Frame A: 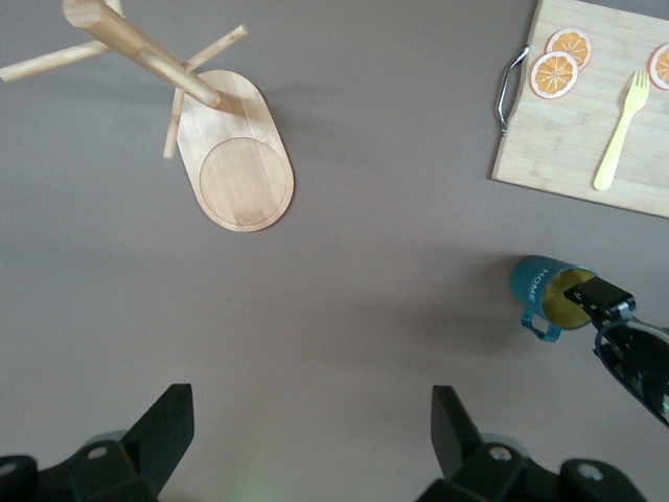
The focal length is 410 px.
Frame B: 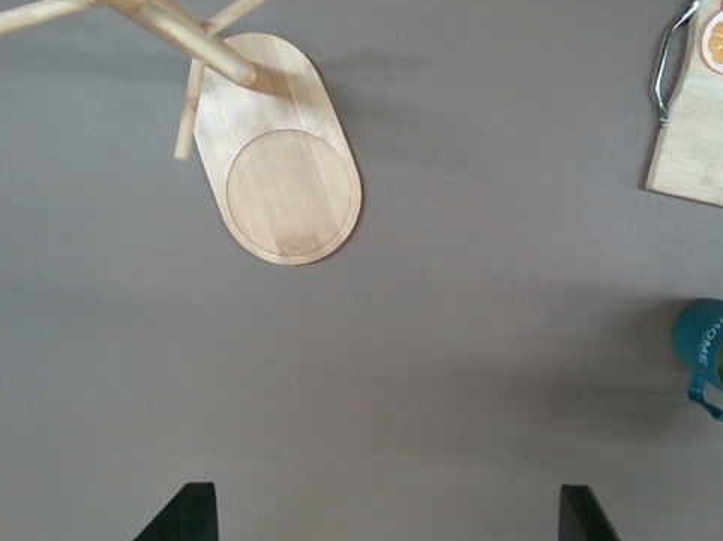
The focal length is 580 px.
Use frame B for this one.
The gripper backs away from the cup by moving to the left.
